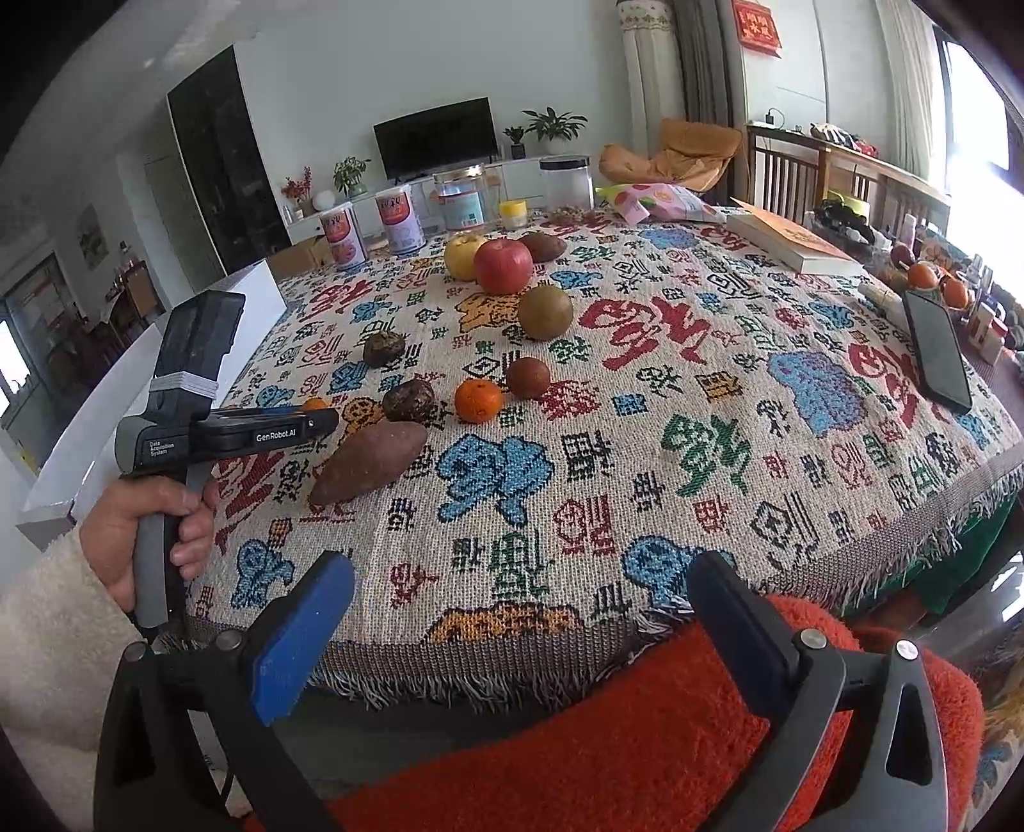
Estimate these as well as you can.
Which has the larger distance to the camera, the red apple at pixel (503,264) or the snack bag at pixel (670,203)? The snack bag
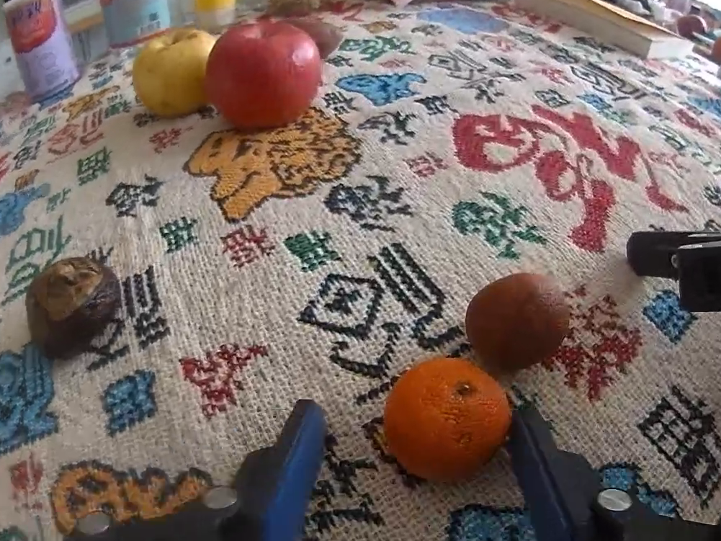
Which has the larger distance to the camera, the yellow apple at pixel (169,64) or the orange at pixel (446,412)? The yellow apple
